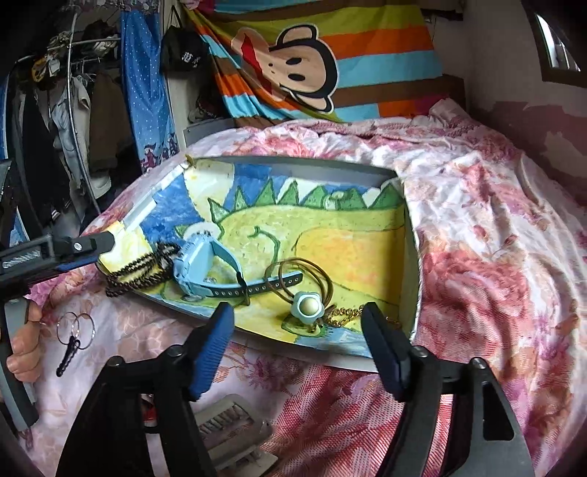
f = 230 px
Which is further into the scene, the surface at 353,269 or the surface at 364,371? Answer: the surface at 353,269
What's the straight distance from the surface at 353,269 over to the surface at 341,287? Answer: 2.3 cm
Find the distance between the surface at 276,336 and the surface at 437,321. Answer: 12.8 cm
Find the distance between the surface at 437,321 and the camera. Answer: 14.9 cm
